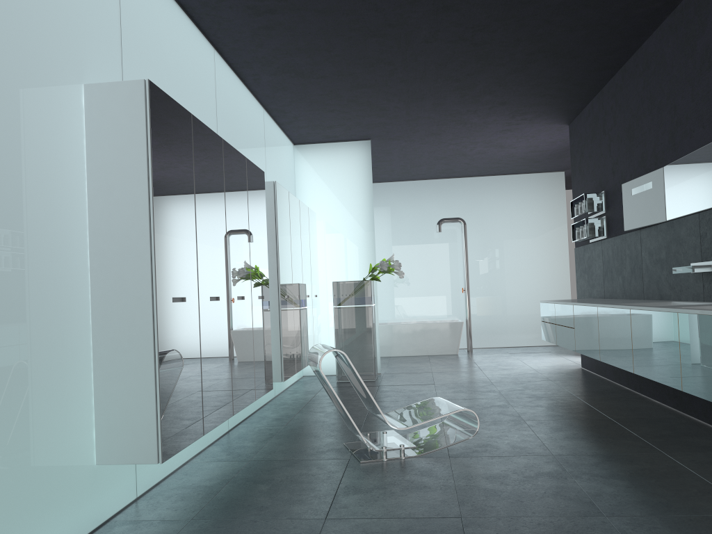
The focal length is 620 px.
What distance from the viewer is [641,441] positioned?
4.93m

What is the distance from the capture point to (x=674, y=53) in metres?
5.76

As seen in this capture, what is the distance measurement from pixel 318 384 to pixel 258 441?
11.5 ft

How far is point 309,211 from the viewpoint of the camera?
353 inches

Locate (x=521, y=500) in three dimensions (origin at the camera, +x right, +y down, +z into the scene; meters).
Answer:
(0.99, 1.32, 3.68)

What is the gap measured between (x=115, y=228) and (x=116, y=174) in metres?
0.31

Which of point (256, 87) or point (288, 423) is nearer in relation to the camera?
point (288, 423)

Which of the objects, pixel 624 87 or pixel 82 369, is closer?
pixel 82 369

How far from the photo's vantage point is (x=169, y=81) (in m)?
4.92

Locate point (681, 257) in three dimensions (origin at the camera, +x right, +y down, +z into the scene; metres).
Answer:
(3.04, -0.21, 5.75)

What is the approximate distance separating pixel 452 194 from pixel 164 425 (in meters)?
10.9

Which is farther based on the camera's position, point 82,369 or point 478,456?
point 478,456

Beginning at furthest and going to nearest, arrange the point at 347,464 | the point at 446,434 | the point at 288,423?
the point at 288,423
the point at 446,434
the point at 347,464

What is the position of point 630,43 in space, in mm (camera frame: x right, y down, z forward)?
(2886, -2487, 6470)

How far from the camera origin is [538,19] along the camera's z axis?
19.0 ft

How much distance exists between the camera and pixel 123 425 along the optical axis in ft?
11.6

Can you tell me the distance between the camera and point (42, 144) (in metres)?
3.18

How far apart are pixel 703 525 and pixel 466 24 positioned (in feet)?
15.1

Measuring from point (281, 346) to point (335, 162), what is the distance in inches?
166

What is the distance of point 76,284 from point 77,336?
0.29 metres

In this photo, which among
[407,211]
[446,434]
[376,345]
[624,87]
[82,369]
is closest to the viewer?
[82,369]

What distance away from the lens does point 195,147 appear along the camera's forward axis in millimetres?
4296

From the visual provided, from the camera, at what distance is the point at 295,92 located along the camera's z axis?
7.56m
